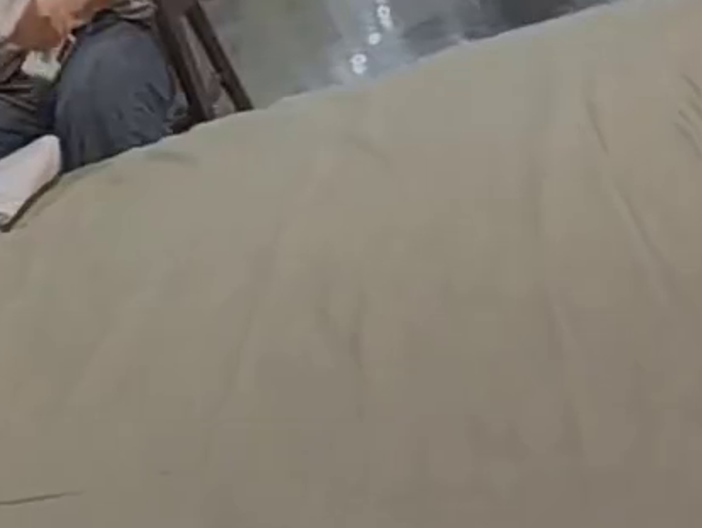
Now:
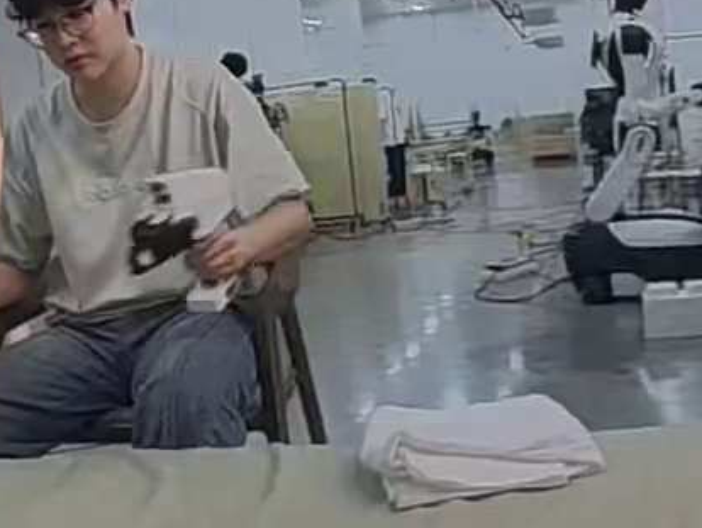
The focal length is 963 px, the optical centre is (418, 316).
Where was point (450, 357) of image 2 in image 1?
[388, 45]
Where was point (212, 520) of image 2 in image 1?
[143, 197]
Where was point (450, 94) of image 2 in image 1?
out of view
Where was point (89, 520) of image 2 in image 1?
[31, 234]
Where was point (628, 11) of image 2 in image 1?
out of view
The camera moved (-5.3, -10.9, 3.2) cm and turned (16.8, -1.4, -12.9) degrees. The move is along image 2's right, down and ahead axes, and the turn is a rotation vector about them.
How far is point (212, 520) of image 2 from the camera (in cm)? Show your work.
Match in image 1: (143, 197)
Lens distortion: too large to triangulate
Depth by eye ≈ 100.2 cm
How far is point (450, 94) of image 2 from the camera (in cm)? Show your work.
Match in image 1: out of view, so can't triangulate
Depth by eye ≈ 750.7 cm
